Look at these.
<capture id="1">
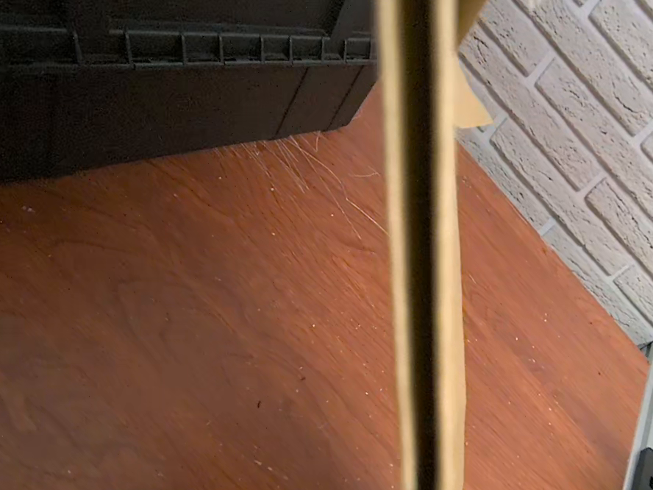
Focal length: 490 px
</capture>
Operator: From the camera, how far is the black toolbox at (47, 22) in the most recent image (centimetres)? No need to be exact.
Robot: roughly 28 centimetres
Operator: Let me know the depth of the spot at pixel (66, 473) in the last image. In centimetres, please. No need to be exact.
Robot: roughly 27 centimetres
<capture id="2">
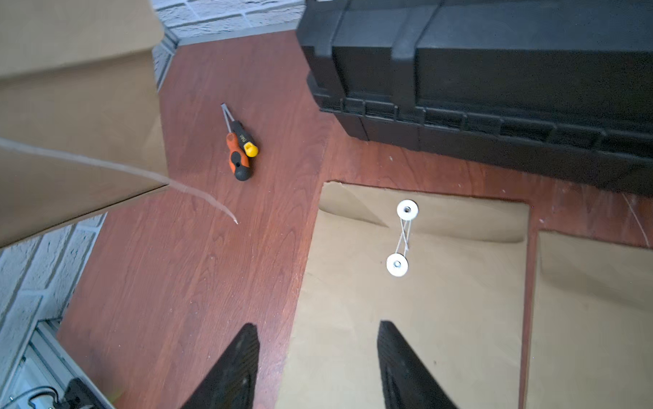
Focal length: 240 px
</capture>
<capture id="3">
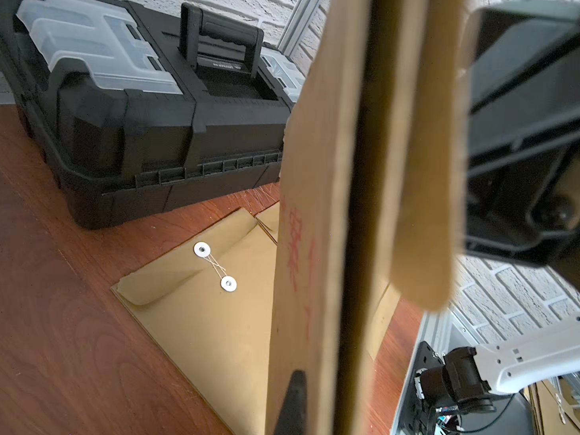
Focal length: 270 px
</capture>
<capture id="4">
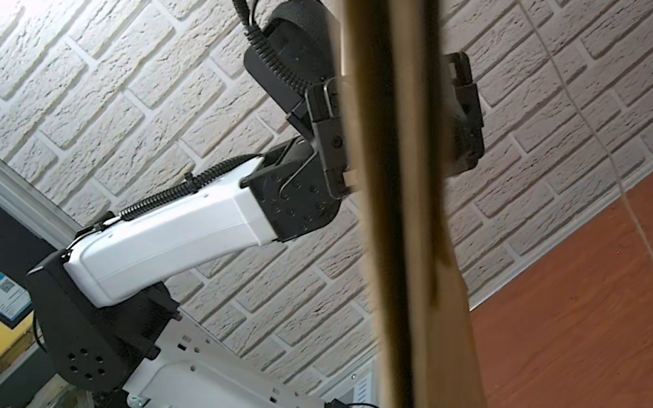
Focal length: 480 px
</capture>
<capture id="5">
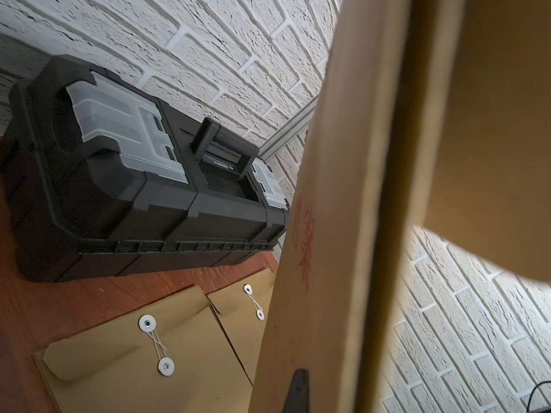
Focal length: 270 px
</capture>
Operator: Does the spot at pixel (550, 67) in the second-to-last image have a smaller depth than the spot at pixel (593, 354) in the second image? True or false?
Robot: false
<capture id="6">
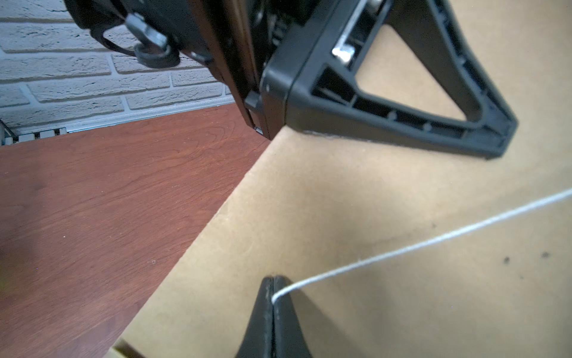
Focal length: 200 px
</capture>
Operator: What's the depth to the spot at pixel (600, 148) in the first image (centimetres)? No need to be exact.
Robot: roughly 60 centimetres
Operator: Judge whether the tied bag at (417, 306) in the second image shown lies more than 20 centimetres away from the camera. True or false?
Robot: true
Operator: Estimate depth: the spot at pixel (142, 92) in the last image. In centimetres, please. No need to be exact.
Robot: roughly 48 centimetres
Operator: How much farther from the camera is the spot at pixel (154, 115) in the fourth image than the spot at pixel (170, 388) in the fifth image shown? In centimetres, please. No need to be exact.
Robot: 39 centimetres
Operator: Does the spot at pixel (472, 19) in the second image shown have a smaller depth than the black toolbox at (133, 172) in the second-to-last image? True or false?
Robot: true
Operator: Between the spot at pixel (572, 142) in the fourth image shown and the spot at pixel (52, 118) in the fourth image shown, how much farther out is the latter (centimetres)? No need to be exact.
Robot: roughly 12 centimetres
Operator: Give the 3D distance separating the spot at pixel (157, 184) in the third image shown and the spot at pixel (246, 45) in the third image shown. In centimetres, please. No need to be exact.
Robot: roughly 23 centimetres
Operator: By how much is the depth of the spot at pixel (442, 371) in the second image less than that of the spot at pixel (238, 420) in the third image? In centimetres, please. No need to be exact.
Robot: 6 centimetres
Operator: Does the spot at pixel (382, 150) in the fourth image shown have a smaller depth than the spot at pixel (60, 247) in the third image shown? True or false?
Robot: true
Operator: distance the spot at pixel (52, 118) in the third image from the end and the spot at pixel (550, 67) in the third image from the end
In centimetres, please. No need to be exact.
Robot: roughly 71 centimetres
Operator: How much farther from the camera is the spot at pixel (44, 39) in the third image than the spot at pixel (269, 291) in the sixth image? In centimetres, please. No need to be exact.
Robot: 17 centimetres
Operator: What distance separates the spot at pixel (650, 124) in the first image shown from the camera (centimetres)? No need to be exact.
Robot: roughly 55 centimetres
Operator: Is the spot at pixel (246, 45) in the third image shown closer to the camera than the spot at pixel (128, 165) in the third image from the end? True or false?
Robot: true
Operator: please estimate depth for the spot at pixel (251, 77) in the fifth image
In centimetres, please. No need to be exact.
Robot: roughly 62 centimetres
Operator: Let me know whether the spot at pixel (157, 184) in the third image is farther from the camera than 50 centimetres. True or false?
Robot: false
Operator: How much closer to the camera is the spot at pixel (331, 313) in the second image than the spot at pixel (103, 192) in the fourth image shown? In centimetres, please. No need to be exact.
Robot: 51 centimetres
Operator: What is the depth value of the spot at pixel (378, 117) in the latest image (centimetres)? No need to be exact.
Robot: roughly 7 centimetres
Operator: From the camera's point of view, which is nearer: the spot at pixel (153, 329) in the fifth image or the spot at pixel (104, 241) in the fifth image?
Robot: the spot at pixel (104, 241) in the fifth image
